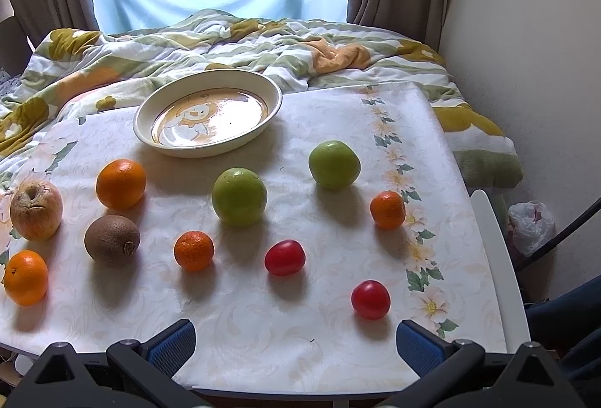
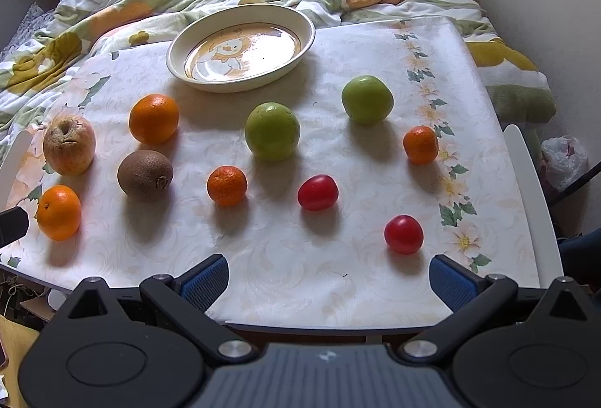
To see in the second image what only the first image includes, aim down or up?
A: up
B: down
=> A
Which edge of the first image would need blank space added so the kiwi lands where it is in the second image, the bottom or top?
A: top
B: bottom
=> B
